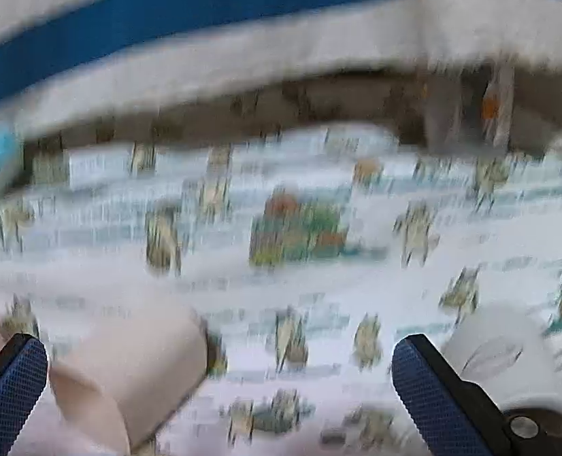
Seen from the camera, which is farther off, the spot at (414, 202) or the white paper cup at (502, 358)?
Answer: The spot at (414, 202)
Seen from the camera, which is farther off, the spot at (463, 134) or the beige square-mouthed plastic cup at (130, 380)?
Answer: The spot at (463, 134)
Seen from the camera, which is farther off, the spot at (189, 382) or the spot at (516, 260)?
Answer: The spot at (516, 260)
Q: distance between the white paper cup at (502, 358) and the beige square-mouthed plastic cup at (130, 380), in cm?
Answer: About 21.9 cm
Estimate the distance between the camera and the spot at (7, 155). [cm]
Answer: About 33.1 cm
How far off is the spot at (227, 329) from whoever took this picture, in cm?
Answer: About 33.7 cm
